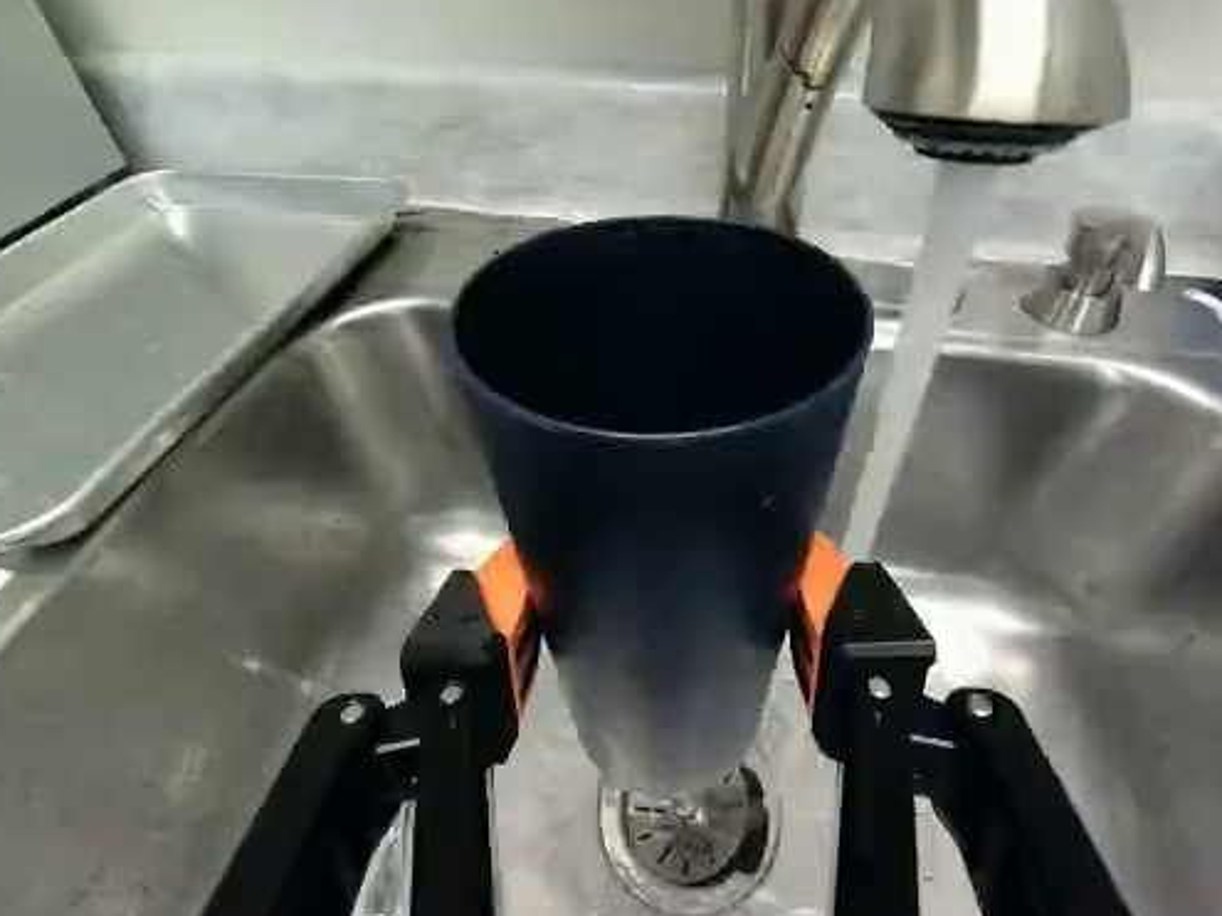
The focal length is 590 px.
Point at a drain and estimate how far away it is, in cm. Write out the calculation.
Location: (689, 855)
Edges: (608, 857), (777, 834)
Size in pixels = √((777 − 608)² + (857 − 834)²) = 171 px
Physical size ≈ 10.2 cm
Distance from the camera = focal length × physical size / size in pixels = 590 × 10.2 / 171 = 35.2 cm
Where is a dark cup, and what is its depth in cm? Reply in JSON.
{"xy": [662, 369], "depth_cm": 16.7}
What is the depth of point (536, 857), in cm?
34.5
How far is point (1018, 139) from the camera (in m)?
0.11
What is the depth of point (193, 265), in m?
0.40
